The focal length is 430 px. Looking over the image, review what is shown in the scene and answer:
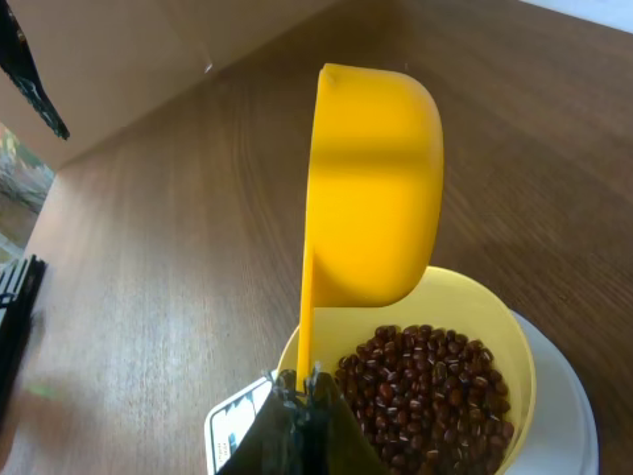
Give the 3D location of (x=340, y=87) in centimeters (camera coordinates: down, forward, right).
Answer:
(-3.5, 10.1, 0.6)

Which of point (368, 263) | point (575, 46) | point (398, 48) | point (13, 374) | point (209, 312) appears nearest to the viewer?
point (368, 263)

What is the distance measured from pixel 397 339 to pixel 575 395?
89mm

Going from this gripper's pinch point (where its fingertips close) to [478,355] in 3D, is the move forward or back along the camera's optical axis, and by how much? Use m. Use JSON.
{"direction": "forward", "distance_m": 0.124}

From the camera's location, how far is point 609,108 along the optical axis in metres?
0.362

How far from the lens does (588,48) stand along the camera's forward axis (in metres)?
0.426

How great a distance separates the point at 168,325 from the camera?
1.350ft

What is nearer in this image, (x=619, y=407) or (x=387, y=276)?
(x=387, y=276)

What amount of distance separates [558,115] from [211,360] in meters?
0.371

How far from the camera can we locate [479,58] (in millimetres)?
494

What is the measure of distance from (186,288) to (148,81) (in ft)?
1.875

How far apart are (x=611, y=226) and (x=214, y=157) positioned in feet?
1.576

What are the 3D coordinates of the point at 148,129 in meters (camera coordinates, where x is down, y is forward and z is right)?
(-0.201, 0.796, -0.316)

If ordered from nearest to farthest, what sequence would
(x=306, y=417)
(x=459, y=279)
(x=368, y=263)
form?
1. (x=306, y=417)
2. (x=368, y=263)
3. (x=459, y=279)

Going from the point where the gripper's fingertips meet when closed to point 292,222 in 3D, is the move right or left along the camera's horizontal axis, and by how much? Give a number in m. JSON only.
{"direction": "left", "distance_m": 0.024}

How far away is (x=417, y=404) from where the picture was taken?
214mm

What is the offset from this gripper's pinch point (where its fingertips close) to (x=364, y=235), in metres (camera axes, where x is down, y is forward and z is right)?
(-0.035, 0.002, 0.012)

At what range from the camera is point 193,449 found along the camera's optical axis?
30.9cm

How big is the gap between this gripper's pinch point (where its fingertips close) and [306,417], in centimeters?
2.0

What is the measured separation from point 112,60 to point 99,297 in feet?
1.713

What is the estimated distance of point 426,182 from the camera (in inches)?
3.82

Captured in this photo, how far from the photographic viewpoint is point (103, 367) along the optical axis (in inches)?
16.15

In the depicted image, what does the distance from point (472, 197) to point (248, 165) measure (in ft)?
0.976

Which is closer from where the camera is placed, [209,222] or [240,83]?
[209,222]

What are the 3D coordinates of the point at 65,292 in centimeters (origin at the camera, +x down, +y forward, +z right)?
(6.9, 53.4, -31.8)

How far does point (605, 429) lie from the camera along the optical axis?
21.8 centimetres

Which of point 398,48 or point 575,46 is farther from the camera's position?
point 398,48
